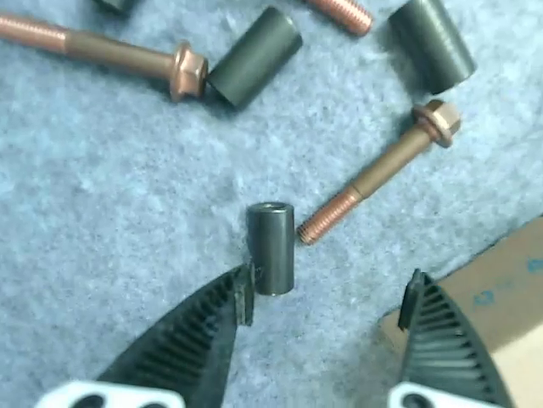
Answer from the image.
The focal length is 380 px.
To pick up the short black sleeve @ column 271, row 246, how wide is it across, in cm? about 1.8 cm
Compute the depth of the short black sleeve @ column 271, row 246 in camera coordinates. (in cm) about 14.7 cm
What's the biggest dimension of the short black sleeve @ column 271, row 246, in cm? about 3.7 cm
Estimate depth: the bolt @ column 382, row 166. (in cm) about 15.2 cm
